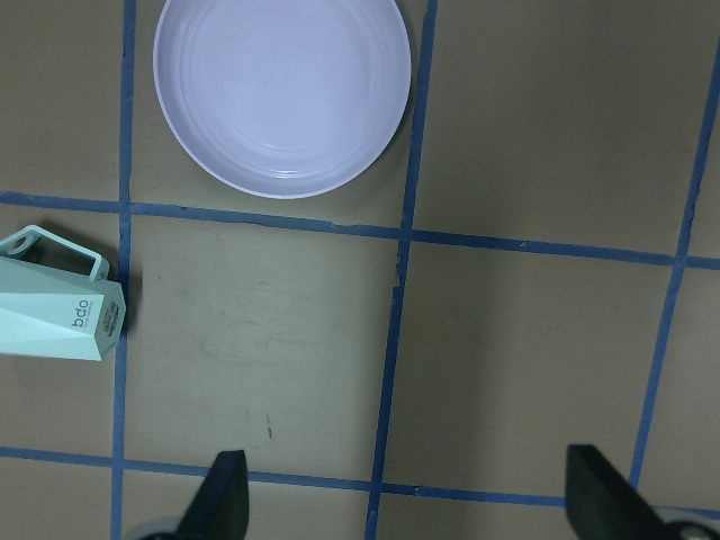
The plate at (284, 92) lies to the gripper's left.
The fingertips would draw even with the plate after a forward move of 0.289m.
